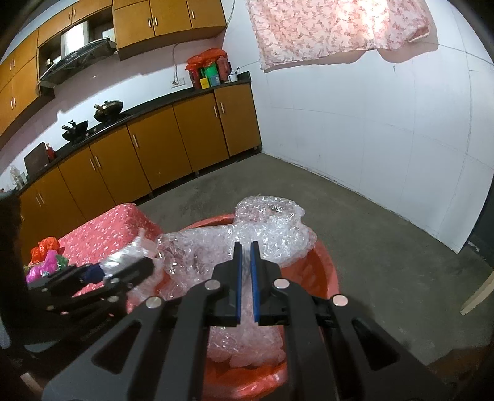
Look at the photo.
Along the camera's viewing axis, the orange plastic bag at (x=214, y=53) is 155.7 cm out.
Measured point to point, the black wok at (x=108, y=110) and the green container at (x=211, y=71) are 109.4 cm apart.
